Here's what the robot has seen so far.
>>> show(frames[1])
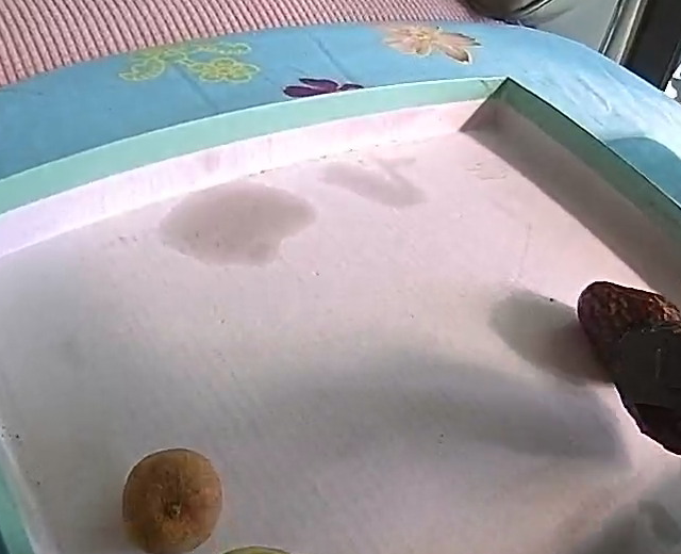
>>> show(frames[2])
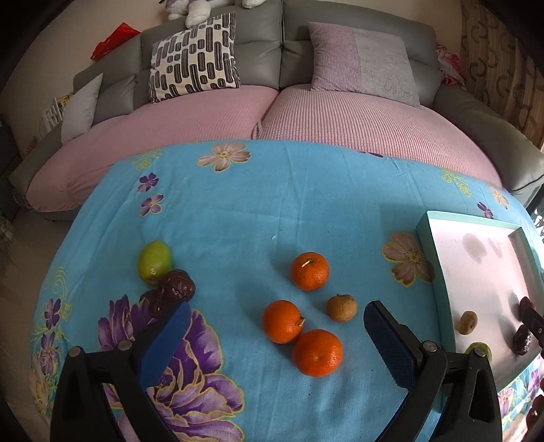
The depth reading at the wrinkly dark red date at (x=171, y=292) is 16.5 cm.
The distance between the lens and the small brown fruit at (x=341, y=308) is 15.9 cm.
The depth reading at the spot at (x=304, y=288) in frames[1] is 23.1 cm.
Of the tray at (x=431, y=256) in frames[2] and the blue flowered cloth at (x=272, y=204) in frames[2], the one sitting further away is the blue flowered cloth.
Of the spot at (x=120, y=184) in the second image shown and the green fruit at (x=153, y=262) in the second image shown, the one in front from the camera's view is the green fruit at (x=153, y=262) in the second image shown.
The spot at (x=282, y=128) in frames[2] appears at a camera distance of 40.6 cm.
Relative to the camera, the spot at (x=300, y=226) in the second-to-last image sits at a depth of 25.8 cm.
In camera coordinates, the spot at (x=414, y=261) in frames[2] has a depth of 20.2 cm.
